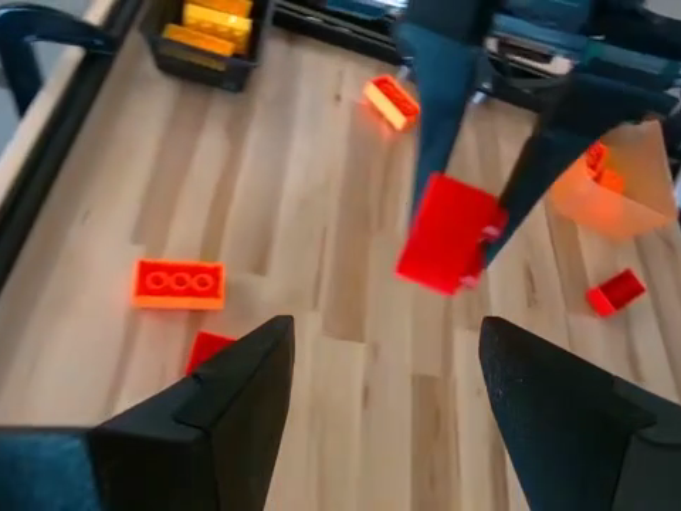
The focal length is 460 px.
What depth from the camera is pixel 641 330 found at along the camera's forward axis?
504 millimetres

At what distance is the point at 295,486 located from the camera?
12.92 inches

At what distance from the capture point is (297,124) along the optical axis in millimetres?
492

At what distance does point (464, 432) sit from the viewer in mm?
385

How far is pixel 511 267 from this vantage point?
0.488m

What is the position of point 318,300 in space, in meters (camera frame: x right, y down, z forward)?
(-0.019, 0.039, 0.402)

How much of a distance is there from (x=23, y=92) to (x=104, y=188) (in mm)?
155

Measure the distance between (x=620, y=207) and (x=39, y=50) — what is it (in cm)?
62.1

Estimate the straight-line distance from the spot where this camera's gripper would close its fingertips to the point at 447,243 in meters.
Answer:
0.047

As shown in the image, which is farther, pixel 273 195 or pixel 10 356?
pixel 273 195

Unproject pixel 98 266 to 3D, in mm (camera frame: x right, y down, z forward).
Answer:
(-188, 8, 361)

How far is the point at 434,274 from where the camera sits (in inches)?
5.72

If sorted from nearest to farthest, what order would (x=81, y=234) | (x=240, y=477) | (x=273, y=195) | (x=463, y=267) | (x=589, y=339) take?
(x=240, y=477)
(x=463, y=267)
(x=81, y=234)
(x=273, y=195)
(x=589, y=339)

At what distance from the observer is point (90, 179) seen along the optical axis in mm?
393

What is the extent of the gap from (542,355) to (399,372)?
321mm

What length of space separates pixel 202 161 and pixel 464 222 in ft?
1.136

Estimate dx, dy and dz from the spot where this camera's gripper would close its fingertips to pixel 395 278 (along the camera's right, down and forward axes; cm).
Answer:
(3.9, 0.2, 32.8)

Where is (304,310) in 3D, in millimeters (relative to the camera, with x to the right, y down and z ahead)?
(-31, 47, 394)

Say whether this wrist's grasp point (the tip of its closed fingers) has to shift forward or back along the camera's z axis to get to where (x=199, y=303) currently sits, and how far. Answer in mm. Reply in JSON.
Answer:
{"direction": "forward", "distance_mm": 243}

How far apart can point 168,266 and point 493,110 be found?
0.468 meters

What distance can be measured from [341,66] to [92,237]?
34.8cm

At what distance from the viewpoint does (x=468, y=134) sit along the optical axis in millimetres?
571

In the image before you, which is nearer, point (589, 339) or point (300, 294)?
point (300, 294)

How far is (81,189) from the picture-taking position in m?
0.386

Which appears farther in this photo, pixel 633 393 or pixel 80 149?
pixel 80 149

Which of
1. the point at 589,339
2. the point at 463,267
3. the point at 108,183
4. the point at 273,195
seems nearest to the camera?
the point at 463,267

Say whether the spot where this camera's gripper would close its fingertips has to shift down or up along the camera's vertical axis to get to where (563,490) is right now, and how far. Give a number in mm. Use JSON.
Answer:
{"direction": "down", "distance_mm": 19}
